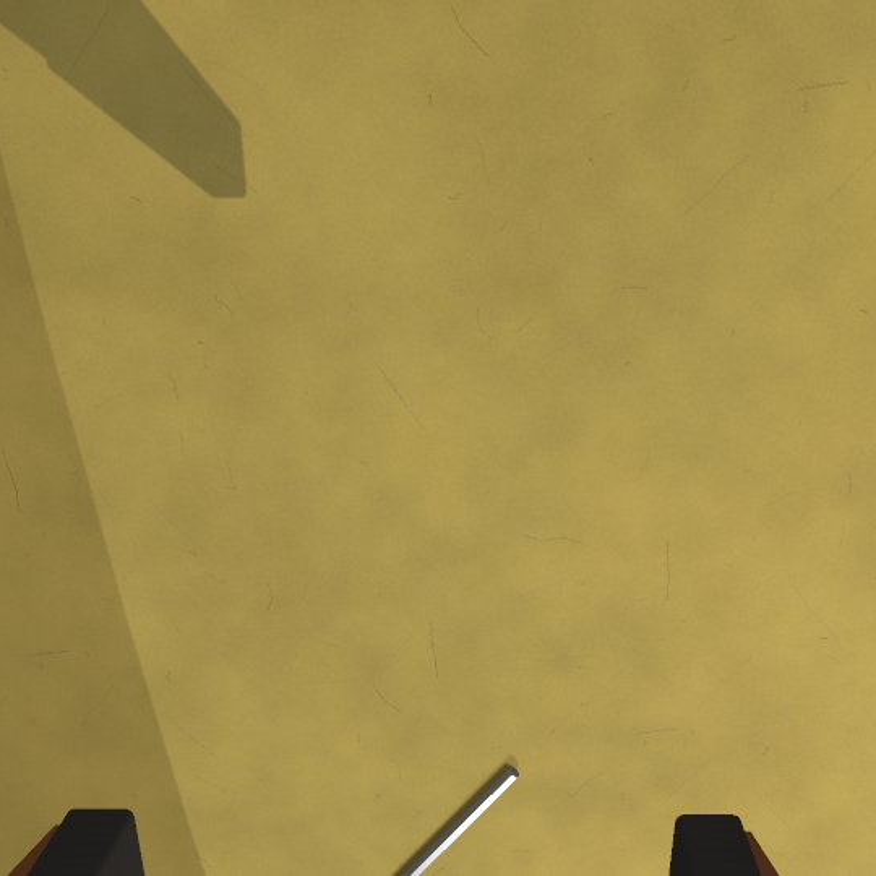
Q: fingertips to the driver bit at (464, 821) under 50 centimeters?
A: yep
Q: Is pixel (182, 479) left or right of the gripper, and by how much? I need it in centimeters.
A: Just about 8.5 centimeters left.
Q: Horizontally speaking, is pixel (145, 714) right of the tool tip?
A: nope
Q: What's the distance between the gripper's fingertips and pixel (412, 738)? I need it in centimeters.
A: Pixel (412, 738) is 18.0 centimeters away.
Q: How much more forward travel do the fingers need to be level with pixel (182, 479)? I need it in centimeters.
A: Something like 14.8 centimeters.
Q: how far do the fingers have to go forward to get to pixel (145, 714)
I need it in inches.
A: 5.8 inches.
